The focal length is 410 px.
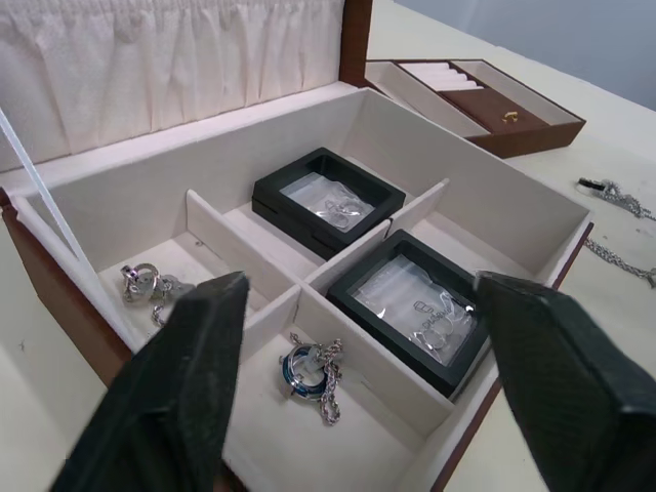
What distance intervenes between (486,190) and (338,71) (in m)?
0.129

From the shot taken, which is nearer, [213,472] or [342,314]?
[213,472]

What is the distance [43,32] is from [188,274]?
0.111 metres

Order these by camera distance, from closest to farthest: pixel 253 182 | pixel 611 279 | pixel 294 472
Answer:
pixel 294 472 < pixel 253 182 < pixel 611 279

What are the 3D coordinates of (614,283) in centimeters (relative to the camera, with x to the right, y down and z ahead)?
(19.4, 2.6, 27.4)

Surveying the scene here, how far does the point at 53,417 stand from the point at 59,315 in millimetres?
38

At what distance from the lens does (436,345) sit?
0.612 feet

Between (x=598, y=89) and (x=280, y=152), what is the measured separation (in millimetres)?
602

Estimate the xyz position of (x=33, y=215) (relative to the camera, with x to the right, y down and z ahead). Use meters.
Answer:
(-0.100, -0.010, 0.135)

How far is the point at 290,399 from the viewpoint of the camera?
0.163m

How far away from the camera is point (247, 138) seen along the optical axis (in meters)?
0.212

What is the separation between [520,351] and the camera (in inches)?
2.99

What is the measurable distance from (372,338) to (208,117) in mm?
142

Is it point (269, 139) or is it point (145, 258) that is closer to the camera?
point (145, 258)

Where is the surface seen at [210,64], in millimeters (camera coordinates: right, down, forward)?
(-60, -91, 202)

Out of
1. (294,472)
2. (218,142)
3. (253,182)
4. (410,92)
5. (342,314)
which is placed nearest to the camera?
(294,472)

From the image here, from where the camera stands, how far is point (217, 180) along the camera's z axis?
211mm

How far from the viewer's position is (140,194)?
17.7 cm

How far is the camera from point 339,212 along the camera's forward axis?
239 mm

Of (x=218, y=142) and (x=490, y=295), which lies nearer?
(x=490, y=295)

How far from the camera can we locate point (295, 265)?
0.216 metres

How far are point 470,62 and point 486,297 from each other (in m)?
0.467

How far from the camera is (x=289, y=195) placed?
24.0 centimetres
